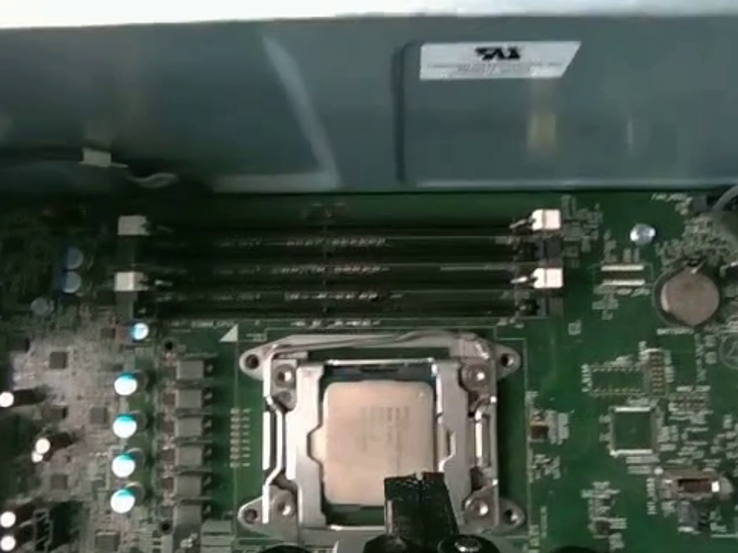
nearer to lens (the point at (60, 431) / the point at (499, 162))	the point at (499, 162)
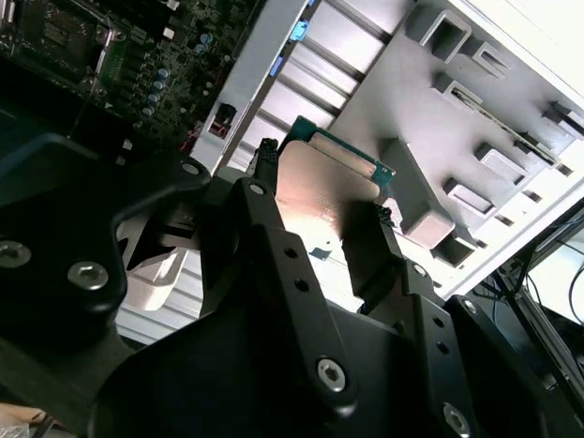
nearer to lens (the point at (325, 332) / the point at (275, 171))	the point at (325, 332)
